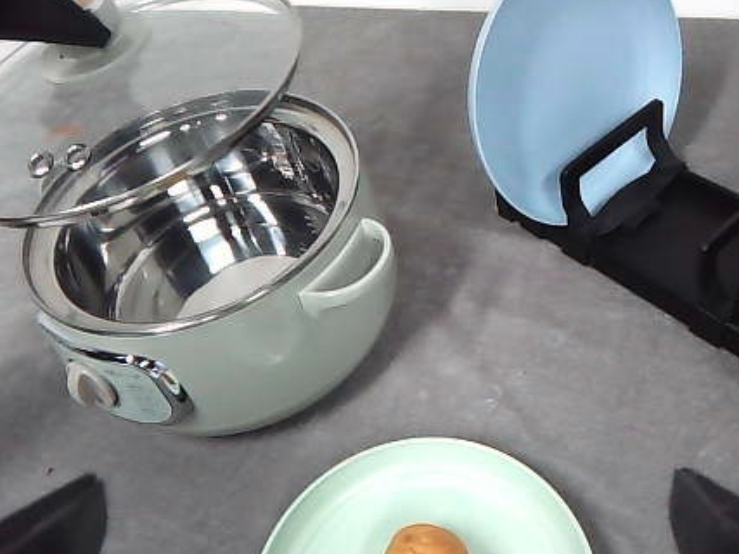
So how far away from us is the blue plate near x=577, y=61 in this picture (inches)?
23.4 inches.

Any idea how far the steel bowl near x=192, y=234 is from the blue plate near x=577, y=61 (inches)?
12.9 inches.

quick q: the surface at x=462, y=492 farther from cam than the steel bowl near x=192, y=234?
No.

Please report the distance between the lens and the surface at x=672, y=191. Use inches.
24.3 inches.

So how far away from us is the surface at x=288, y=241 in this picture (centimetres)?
63.9 centimetres.

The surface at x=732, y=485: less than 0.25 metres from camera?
No.

